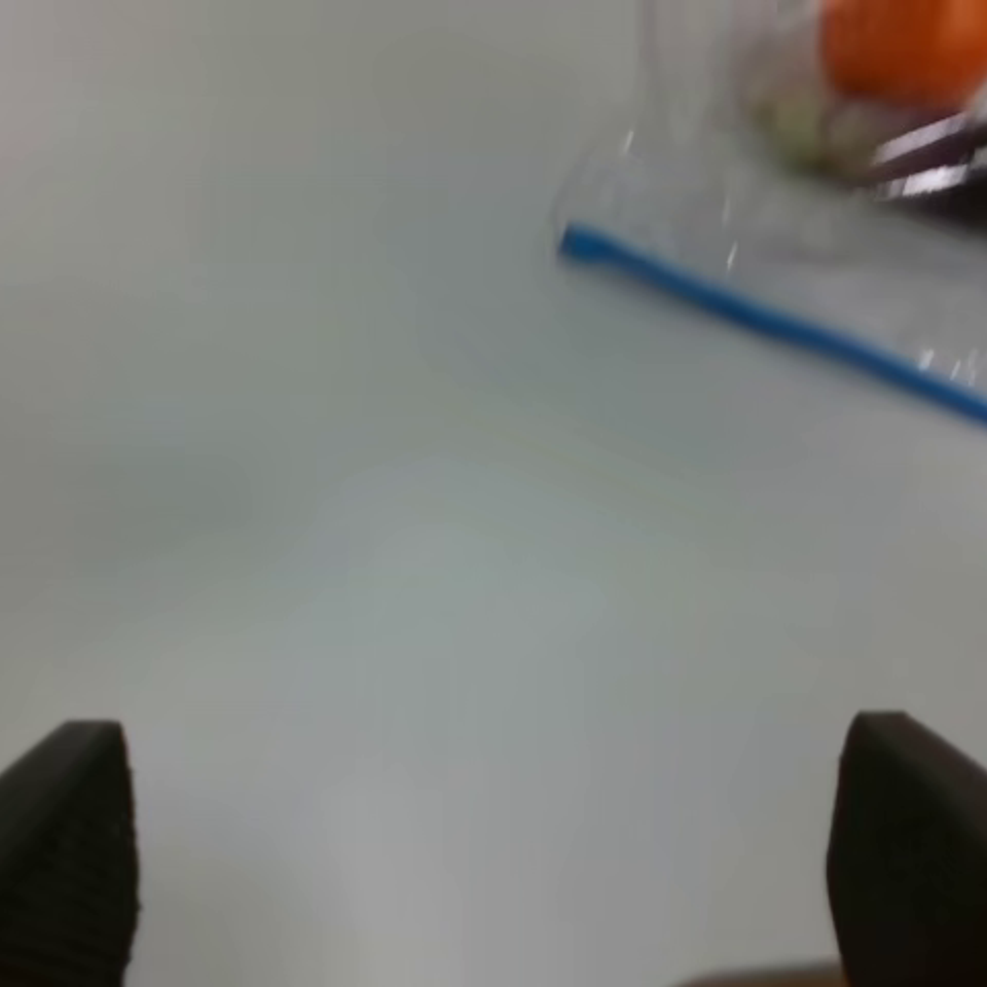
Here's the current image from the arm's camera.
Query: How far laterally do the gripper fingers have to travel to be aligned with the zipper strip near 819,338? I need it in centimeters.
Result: 12.7 to the right
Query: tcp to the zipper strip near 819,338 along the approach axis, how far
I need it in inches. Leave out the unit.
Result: 13.1
